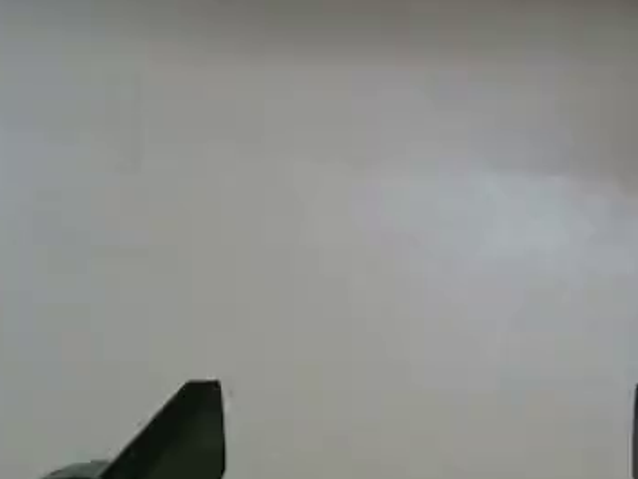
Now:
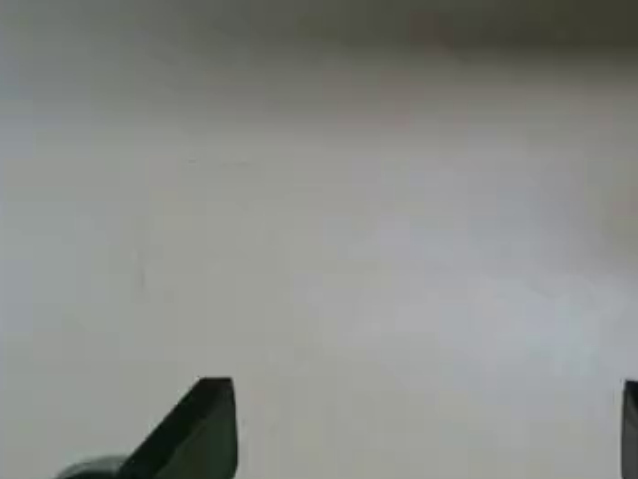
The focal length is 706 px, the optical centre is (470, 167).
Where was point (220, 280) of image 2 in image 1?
[215, 162]
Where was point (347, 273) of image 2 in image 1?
[341, 163]
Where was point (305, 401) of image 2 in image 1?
[295, 288]
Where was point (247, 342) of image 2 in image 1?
[240, 225]
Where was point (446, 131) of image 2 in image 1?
[447, 26]
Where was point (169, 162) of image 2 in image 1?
[167, 40]
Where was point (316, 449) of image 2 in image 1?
[304, 335]
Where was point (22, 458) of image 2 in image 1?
[16, 326]
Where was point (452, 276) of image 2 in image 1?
[445, 173]
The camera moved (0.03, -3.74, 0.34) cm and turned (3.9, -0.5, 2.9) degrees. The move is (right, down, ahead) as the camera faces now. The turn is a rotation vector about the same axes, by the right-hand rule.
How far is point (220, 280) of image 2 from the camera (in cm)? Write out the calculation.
Same point in image 1: (215, 162)
Lens distortion: small
Corrected for the turn = (215, 162) rotated by (-3.9, 0.5, -2.9) degrees = (223, 223)
Shift in y = 223 − 280 = -57 px
Pixels from centre = 223 − 167 = 56 px
Depth = (focal length × move down − pixels from centre × move ahead) ÷ shift = (706 × (-3.74) − 56 × 0.34) ÷ (-57) = (-2640.44 − 19.04) ÷ (-57) = -2659.48 ÷ (-57) = 46.7 cm
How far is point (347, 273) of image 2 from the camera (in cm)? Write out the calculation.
Same point in image 1: (341, 163)
Lens distortion: small
Corrected for the turn = (341, 163) rotated by (-3.9, 0.5, -2.9) degrees = (348, 217)
Shift in y = 217 − 273 = -56 px
Pixels from centre = 217 − 167 = 50 px
Depth = (focal length × move down − pixels from centre × move ahead) ÷ shift = (706 × (-3.74) − 50 × 0.34) ÷ (-56) = (-2640.44 − 17) ÷ (-56) = -2657.44 ÷ (-56) = 47.5 cm
